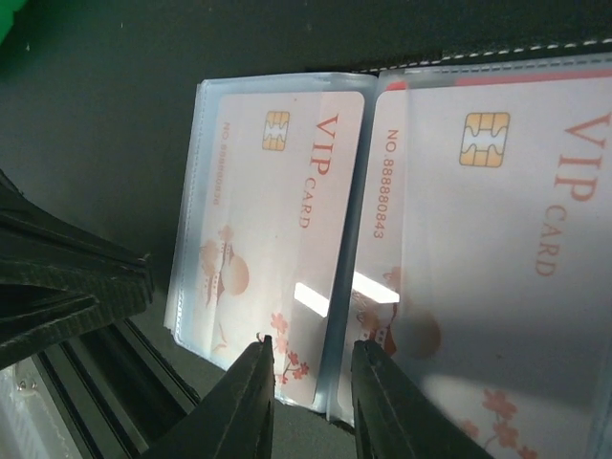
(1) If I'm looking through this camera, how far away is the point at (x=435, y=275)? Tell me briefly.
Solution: Roughly 8.4 centimeters from the viewpoint.
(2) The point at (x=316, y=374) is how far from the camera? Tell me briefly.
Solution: Its depth is about 10.2 centimeters.
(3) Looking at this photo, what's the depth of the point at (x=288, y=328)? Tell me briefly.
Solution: Roughly 10.7 centimeters.
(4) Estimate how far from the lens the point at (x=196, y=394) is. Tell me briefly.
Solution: The point at (x=196, y=394) sits about 15.3 centimeters away.
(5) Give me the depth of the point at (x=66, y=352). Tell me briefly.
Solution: Roughly 23.3 centimeters.
